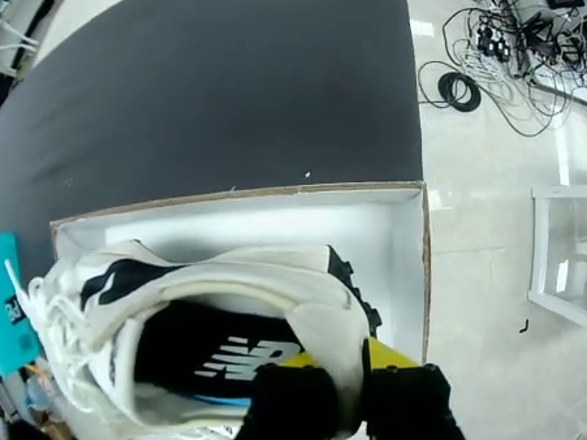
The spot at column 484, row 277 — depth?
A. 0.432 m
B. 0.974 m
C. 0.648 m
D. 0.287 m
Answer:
B. 0.974 m
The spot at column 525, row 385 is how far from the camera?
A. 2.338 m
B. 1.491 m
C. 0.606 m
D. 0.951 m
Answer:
D. 0.951 m
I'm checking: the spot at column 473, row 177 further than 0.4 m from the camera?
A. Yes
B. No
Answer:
A. Yes
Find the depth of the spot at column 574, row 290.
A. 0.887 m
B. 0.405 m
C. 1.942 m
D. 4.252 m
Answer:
A. 0.887 m
